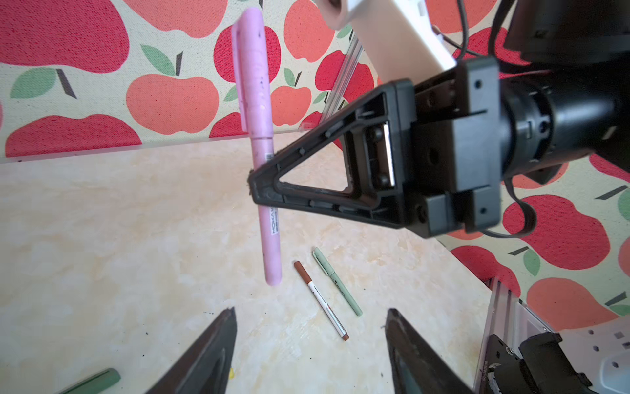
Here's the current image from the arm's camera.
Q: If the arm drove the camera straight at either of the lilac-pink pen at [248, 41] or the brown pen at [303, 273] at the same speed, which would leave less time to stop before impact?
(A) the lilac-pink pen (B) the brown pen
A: (A) the lilac-pink pen
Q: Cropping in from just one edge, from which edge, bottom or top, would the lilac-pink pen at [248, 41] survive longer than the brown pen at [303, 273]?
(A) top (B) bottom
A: (B) bottom
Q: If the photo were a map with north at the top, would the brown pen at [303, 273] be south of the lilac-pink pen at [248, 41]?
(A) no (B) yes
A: (B) yes
